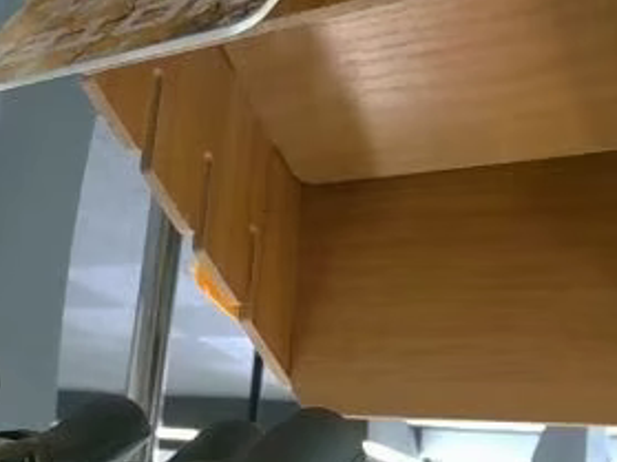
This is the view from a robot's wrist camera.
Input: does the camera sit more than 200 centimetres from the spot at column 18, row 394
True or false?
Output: false
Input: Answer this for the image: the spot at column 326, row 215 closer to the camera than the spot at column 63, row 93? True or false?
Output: true
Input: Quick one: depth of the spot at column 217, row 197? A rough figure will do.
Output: 23 centimetres
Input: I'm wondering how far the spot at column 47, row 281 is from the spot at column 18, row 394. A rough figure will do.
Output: 17 centimetres
